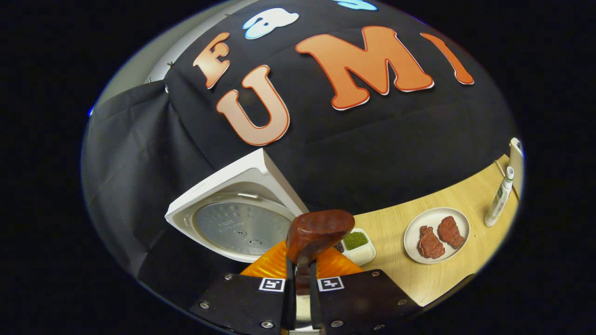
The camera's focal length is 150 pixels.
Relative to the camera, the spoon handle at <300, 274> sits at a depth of 83 millimeters.
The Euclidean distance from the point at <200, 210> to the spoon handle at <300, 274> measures 158 millimeters.
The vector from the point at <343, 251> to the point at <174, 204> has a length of 431 millimeters.
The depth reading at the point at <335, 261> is 90 millimeters.
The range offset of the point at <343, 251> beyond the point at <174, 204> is 216 millimeters.
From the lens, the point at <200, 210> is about 163 millimeters away.
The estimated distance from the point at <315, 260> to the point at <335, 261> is 16 millimeters.
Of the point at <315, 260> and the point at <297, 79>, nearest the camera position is the point at <315, 260>.
